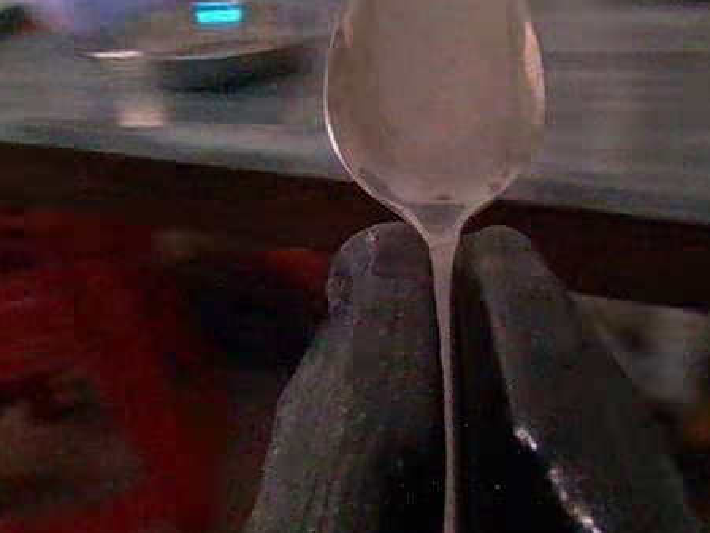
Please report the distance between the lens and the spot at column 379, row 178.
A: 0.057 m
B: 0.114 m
B: 0.114 m
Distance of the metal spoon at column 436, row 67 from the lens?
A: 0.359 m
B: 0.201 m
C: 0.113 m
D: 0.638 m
C: 0.113 m
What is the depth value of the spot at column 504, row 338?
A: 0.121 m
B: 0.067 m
B: 0.067 m
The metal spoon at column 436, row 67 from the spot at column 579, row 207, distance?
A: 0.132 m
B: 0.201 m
B: 0.201 m
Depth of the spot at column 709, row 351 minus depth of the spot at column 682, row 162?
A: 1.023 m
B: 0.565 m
B: 0.565 m
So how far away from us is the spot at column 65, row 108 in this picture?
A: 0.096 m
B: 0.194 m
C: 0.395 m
C: 0.395 m
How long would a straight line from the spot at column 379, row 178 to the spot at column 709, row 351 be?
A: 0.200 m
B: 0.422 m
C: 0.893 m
C: 0.893 m
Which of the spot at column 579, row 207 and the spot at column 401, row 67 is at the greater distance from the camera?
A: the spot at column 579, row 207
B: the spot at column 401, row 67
A: the spot at column 579, row 207
